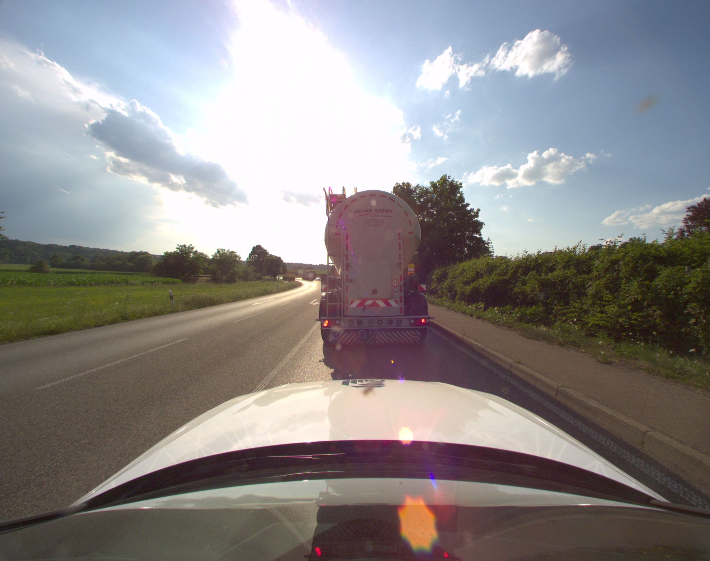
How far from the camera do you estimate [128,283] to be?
126ft

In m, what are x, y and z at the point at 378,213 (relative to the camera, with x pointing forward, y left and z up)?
(6.32, -0.44, 1.54)

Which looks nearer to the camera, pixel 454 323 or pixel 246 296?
pixel 454 323

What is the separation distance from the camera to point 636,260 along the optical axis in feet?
18.2

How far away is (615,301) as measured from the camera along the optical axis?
5555 mm

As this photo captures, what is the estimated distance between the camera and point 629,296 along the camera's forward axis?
5334 mm

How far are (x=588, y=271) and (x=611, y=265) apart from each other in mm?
1014

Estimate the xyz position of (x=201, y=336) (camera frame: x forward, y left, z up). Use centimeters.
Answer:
(723, 432, -155)

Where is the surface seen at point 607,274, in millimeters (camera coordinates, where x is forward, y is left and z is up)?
(6030, -5620, 95)

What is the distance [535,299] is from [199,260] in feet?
266

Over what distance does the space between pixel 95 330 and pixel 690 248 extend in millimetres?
15002

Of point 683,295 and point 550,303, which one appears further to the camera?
point 550,303

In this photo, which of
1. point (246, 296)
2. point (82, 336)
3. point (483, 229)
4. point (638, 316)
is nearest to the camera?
point (638, 316)

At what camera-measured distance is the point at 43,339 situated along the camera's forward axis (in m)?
6.97

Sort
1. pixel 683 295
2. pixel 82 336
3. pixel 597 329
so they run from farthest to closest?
pixel 82 336 → pixel 597 329 → pixel 683 295

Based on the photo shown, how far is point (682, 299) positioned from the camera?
448cm

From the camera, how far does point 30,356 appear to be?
5291 millimetres

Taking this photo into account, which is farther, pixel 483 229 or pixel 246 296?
pixel 483 229

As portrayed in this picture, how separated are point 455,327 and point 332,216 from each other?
4619 millimetres

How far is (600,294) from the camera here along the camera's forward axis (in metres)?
5.86

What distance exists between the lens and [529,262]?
9.43 metres

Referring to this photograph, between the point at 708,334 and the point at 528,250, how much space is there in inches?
266

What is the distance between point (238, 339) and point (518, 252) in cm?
1044
